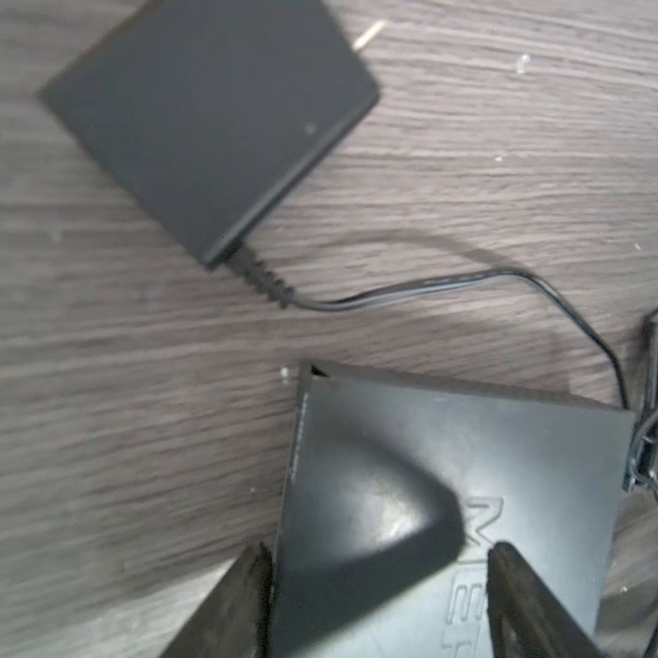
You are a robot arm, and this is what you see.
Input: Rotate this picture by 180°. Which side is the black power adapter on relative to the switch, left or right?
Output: right
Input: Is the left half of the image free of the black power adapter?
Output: no
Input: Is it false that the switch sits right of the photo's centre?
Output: no
